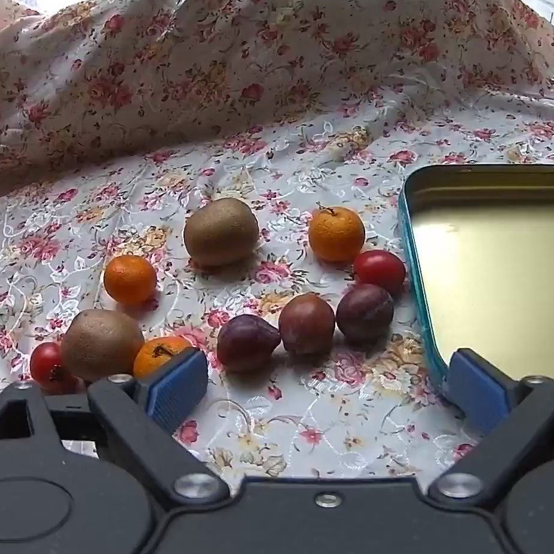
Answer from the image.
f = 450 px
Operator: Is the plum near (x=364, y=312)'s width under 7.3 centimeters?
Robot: Yes
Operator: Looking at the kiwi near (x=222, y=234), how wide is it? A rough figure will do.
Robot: It measures about 6 centimeters.
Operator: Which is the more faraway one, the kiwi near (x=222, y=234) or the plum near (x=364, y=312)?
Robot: The farther one is the kiwi.
